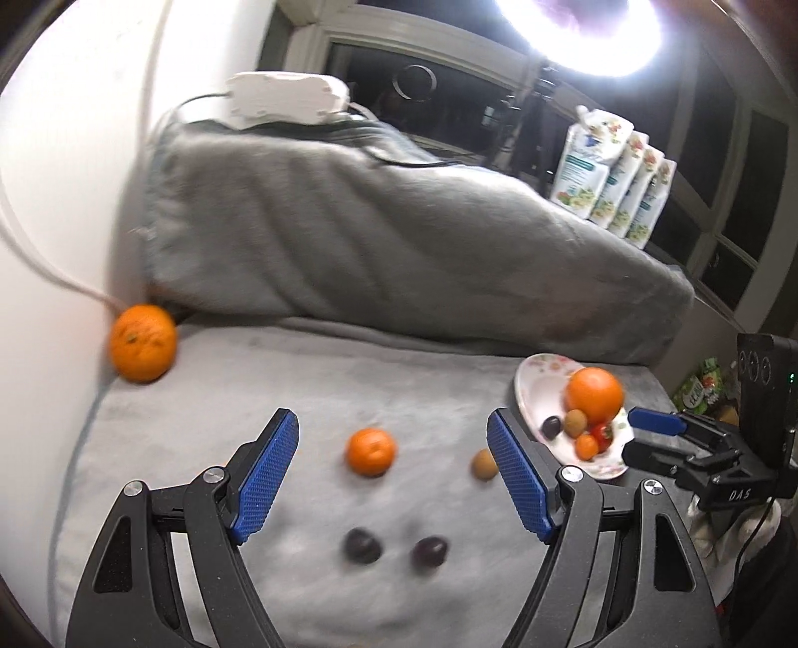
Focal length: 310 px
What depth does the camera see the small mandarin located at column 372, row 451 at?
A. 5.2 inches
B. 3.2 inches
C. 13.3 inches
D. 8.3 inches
D
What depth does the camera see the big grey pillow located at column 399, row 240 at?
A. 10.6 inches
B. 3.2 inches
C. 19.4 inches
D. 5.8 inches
A
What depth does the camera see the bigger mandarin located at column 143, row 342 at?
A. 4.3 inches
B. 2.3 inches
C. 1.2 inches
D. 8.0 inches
D
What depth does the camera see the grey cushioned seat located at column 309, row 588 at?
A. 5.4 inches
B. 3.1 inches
A
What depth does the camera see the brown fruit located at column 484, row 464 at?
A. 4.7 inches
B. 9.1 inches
B
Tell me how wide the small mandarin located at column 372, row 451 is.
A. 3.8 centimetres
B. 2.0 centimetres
A
